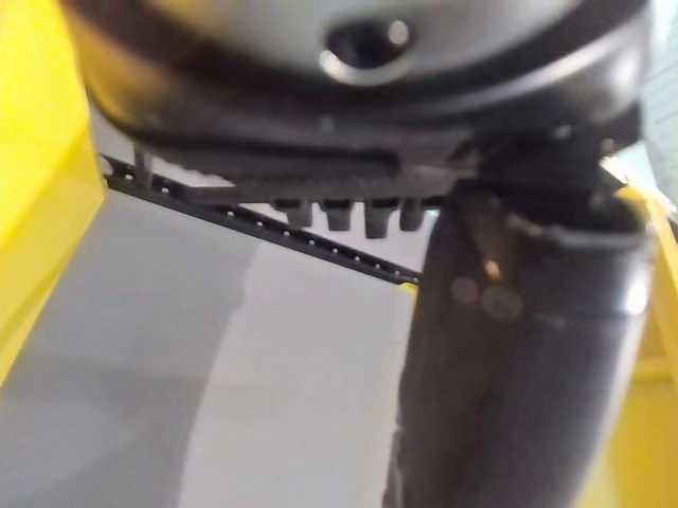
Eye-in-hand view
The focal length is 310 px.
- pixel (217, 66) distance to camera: 44 millimetres.
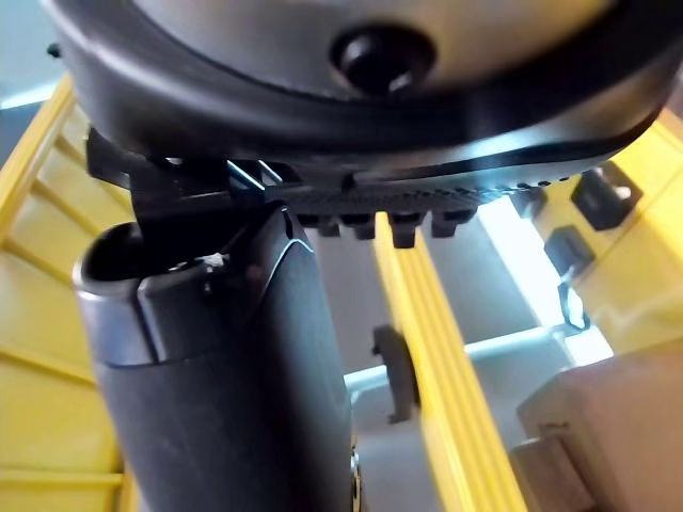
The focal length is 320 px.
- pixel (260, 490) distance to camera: 66 millimetres.
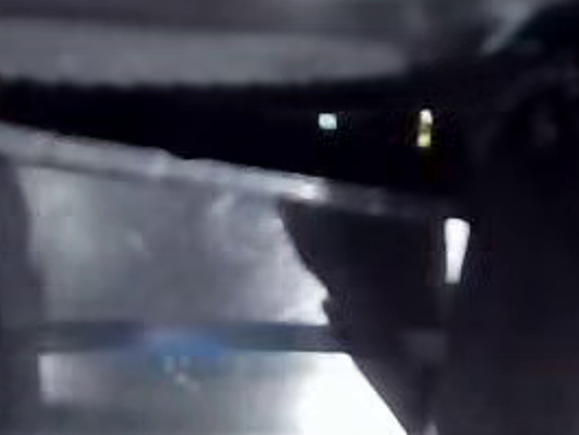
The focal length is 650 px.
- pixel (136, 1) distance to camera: 51 millimetres.
